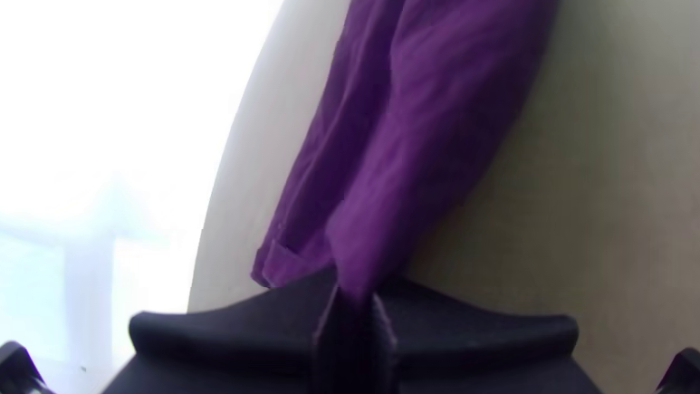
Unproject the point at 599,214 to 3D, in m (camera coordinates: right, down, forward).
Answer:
(0.091, 0.007, 0.088)

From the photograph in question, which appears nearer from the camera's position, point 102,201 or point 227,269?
point 227,269

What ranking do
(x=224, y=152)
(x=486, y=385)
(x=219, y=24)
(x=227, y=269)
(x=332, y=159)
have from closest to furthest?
(x=486, y=385)
(x=332, y=159)
(x=227, y=269)
(x=224, y=152)
(x=219, y=24)

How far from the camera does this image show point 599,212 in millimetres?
88

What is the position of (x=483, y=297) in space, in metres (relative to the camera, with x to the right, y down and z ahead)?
(0.055, 0.042, 0.116)

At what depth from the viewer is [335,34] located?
0.795ft

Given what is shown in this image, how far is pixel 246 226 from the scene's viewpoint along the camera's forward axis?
11.16 inches

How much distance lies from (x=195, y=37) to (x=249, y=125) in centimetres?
30.0

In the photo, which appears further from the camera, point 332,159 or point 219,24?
point 219,24

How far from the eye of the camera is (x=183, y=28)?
0.449 metres

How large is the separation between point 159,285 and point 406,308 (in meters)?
0.610

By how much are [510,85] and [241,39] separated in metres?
0.550

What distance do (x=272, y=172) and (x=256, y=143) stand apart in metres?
0.058

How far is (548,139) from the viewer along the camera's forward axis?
0.108 metres

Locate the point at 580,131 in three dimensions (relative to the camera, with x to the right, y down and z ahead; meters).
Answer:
(0.091, -0.025, 0.097)

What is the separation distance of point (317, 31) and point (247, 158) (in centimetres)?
14.8

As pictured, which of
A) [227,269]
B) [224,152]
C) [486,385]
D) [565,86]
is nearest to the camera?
[486,385]

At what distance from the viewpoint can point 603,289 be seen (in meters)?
0.081

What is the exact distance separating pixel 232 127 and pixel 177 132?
0.631 feet

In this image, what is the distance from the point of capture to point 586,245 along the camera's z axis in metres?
0.090

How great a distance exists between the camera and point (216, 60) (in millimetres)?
501

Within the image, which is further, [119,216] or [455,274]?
[119,216]

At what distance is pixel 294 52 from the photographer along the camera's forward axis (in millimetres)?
292
